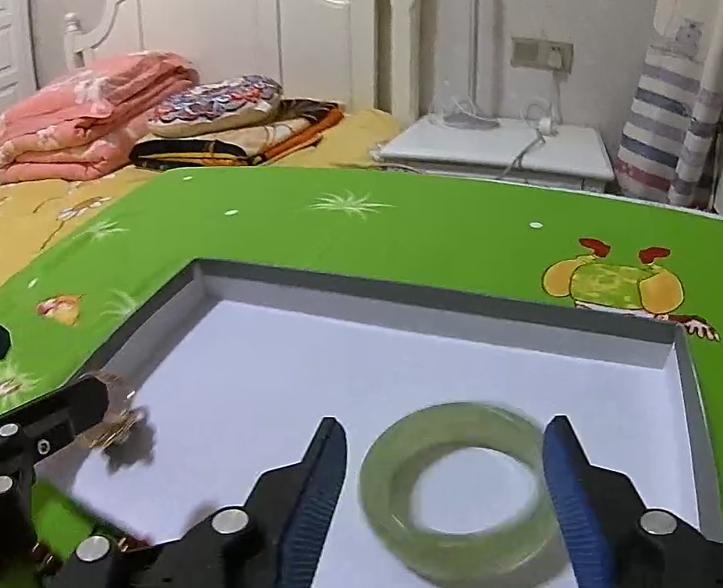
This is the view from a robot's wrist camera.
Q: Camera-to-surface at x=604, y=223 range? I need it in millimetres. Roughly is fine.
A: about 369 millimetres
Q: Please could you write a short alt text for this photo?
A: A robot gripper reaches toward a pale green ring in a shallow white tray on a green cartoon-patterned surface in a bedroom.
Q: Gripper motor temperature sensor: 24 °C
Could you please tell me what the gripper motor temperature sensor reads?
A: 24 °C
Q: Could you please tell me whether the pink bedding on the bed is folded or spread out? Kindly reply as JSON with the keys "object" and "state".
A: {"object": "pink bedding", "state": "folded"}
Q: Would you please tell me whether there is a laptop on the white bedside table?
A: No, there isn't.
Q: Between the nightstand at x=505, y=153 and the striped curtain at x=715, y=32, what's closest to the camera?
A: the striped curtain
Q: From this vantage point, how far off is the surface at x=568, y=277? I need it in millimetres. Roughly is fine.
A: about 307 millimetres
